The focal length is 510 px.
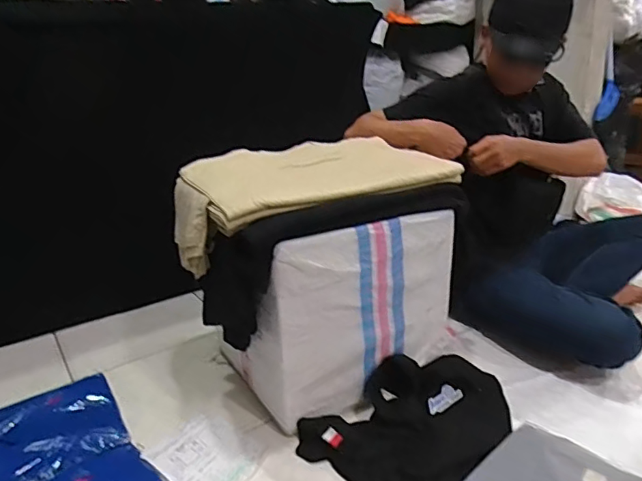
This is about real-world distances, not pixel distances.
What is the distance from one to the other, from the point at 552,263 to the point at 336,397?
72.8 cm

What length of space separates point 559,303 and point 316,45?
1199mm

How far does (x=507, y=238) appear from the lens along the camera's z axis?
1.327 meters

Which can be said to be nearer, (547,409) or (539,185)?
(547,409)

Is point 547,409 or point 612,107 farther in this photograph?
point 612,107

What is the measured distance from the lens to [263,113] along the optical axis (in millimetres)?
2056

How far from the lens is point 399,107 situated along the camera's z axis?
1209 mm

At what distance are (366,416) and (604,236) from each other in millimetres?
815

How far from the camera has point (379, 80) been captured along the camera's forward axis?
6.263 ft

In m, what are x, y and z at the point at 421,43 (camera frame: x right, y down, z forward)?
(0.412, -0.807, 2.068)

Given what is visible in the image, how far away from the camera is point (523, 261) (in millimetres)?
1355

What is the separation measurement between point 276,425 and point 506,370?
52.9 centimetres

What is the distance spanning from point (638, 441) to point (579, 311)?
0.930ft

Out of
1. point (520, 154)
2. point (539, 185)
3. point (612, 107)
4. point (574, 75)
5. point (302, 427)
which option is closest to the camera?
point (302, 427)

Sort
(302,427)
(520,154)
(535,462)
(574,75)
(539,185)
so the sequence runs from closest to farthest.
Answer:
(535,462), (302,427), (520,154), (539,185), (574,75)

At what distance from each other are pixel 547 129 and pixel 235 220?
2.913ft

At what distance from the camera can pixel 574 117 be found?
1.315 m

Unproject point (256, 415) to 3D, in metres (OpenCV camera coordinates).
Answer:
(-0.132, 0.355, 1.028)

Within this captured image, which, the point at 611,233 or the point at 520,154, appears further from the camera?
the point at 611,233

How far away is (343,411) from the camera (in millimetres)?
985

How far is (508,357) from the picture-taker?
1195mm

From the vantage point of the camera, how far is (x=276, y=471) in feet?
2.922

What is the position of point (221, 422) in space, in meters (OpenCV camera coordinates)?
(-0.197, 0.360, 1.001)
